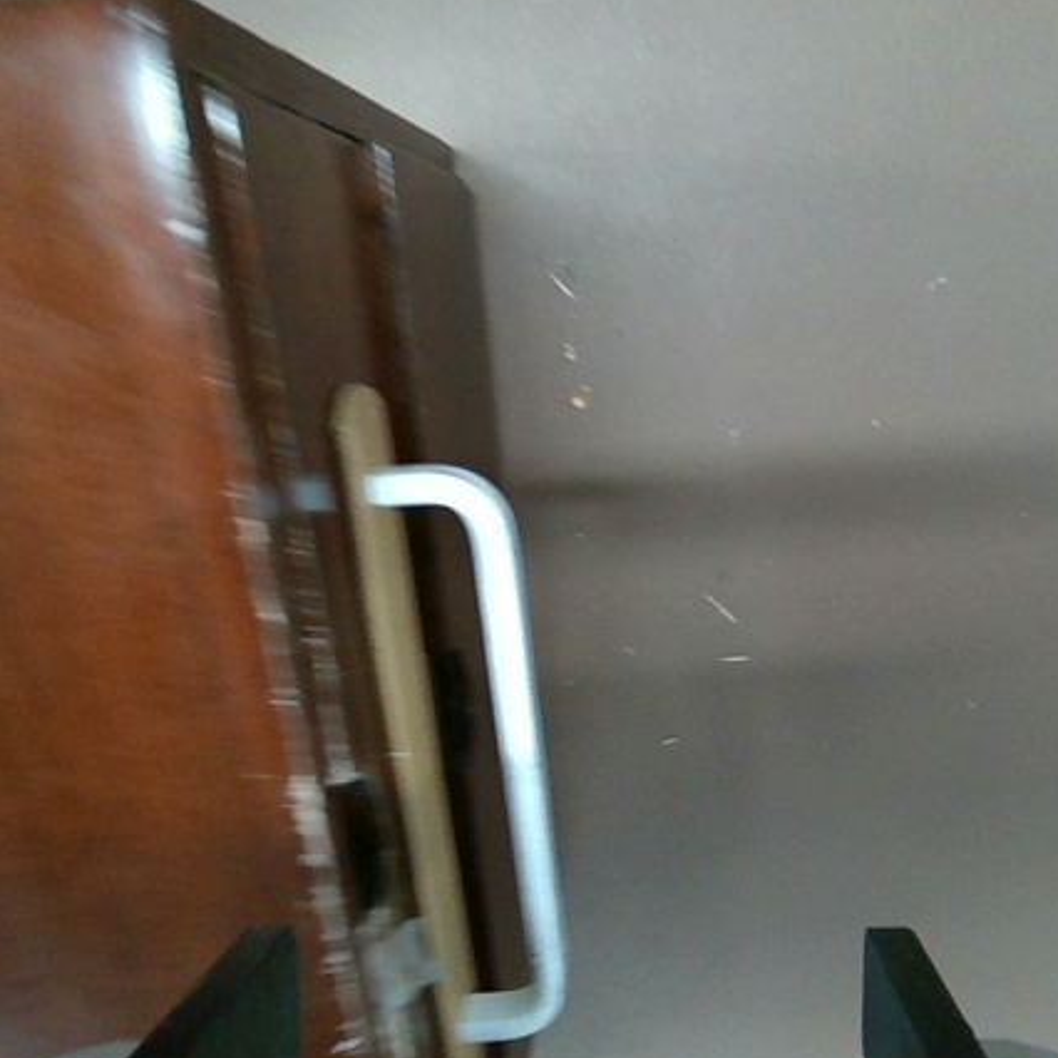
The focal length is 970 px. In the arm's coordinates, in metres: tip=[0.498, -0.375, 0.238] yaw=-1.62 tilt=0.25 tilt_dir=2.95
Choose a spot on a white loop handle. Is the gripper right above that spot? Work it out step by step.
White loop handle: pixel (515, 751)
Spot straight below the gripper: (636, 543)
Gap right in the image ~ -0.025 m
Gap up in the image ~ -0.006 m
Image right, in the arm's axes = (cos(yaw), sin(yaw)) = (cos(-1.62), sin(-1.62)) = (-0.049, -0.999)
Image up, in the arm's axes = (-sin(yaw), cos(yaw)) = (0.999, -0.049)
Move = gap right * image right + gap up * image up = -0.025 * (-0.049, -0.999) + (-0.006) * (0.999, -0.049) = (-0.005, 0.025) m
New position = tip + move = (0.498, -0.375) + (-0.005, 0.025) = (0.493, -0.350) m
Distance to move = sqrt((-0.005)**2 + 0.025**2) = 0.025 m
Lined up (within 0.02 m)? 0.025 >= 0.02, so no
